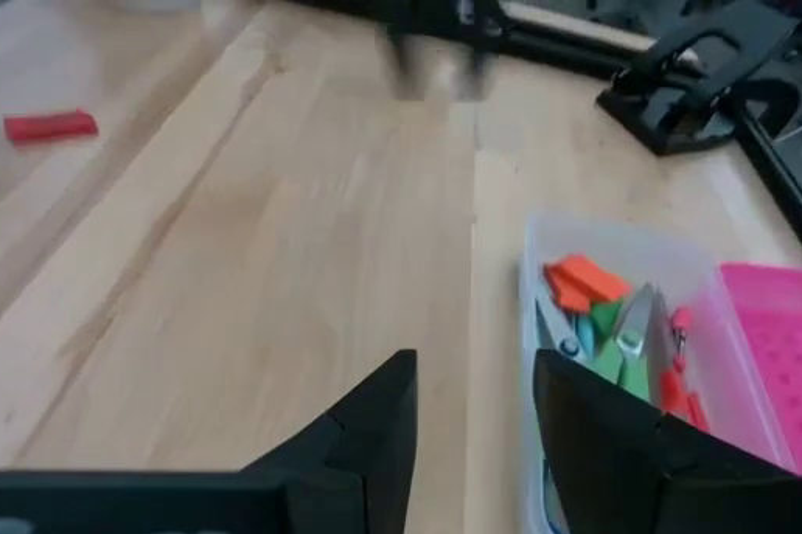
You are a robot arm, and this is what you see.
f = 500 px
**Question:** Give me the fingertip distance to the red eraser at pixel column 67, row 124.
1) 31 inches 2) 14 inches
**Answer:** 2) 14 inches

